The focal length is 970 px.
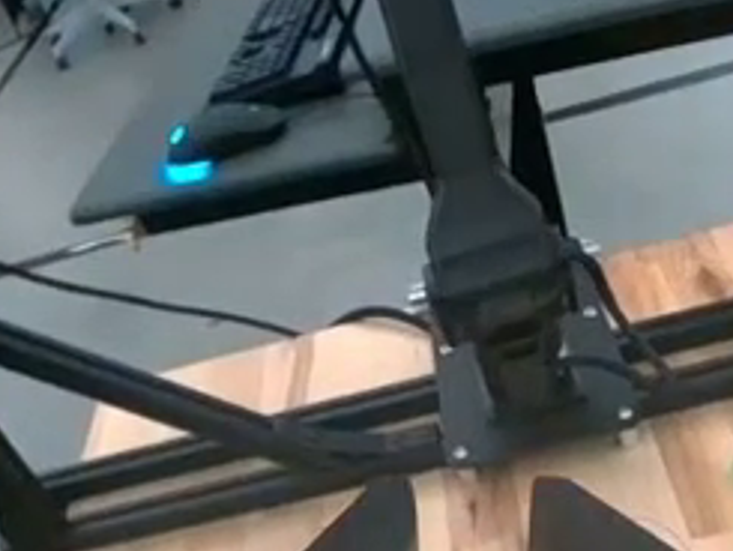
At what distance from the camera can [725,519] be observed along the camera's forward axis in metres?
0.544

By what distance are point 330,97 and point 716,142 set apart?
1.753 metres

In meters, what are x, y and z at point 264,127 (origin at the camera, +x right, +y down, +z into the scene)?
(-0.100, -0.145, 0.981)

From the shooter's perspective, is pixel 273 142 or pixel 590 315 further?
pixel 273 142

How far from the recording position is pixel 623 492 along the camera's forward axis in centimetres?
58.2

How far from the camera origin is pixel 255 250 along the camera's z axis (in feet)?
8.687

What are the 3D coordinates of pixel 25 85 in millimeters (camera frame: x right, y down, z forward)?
(-1564, -865, 4554)

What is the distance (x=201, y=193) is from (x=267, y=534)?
1.356 ft

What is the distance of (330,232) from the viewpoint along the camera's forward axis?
2.600 meters

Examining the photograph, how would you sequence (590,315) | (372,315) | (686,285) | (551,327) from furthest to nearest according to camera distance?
(372,315), (686,285), (590,315), (551,327)

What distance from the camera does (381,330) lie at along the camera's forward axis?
2.571ft

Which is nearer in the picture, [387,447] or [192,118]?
[387,447]

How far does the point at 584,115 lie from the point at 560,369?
7.557 ft

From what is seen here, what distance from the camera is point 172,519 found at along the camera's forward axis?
0.676 meters

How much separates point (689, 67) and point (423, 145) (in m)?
2.523

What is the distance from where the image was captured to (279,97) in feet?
3.358

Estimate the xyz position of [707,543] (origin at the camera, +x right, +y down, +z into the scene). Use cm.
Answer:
(19.4, 15.2, 53.5)

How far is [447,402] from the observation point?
655mm

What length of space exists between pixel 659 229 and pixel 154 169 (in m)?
1.530

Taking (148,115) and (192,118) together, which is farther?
(148,115)

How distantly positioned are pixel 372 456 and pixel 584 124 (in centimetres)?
229.0

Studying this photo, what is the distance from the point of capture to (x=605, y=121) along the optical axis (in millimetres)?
2759

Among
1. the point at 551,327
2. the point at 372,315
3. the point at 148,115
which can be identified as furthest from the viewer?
the point at 148,115
